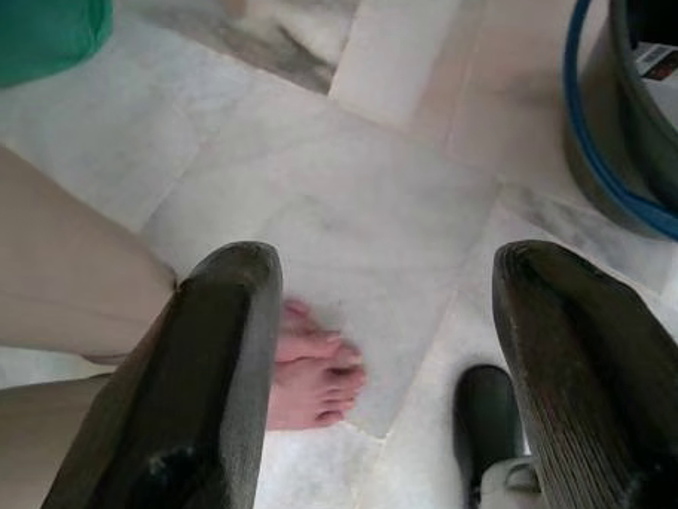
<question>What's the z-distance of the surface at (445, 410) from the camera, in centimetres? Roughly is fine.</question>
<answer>It's roughly 65 cm from the lens.</answer>
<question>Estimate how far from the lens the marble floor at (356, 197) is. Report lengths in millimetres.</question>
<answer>699 mm or so.</answer>
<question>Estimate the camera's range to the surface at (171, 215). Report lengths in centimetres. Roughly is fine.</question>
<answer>74 cm.</answer>
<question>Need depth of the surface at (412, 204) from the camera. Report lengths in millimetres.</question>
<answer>It's roughly 688 mm from the lens.</answer>
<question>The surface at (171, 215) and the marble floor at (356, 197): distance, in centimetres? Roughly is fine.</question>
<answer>23 cm or so.</answer>
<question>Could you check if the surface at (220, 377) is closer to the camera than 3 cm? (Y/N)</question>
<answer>N</answer>
